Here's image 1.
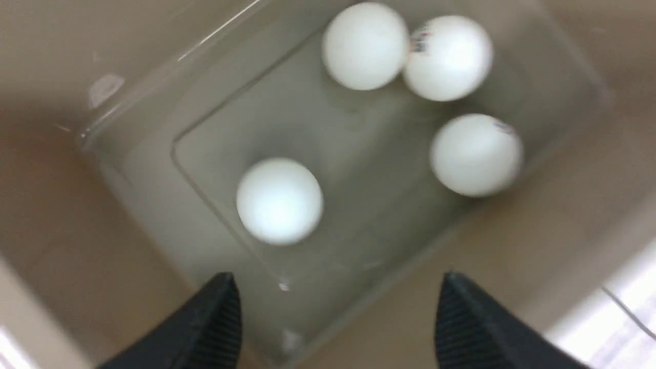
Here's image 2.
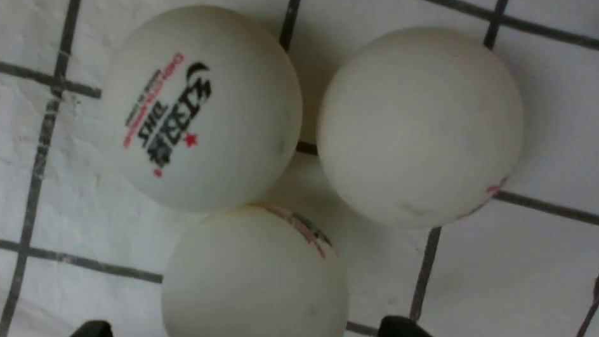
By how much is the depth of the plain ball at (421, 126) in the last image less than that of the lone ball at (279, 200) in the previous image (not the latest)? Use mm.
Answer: 97 mm
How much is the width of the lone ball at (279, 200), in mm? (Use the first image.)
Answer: 40 mm
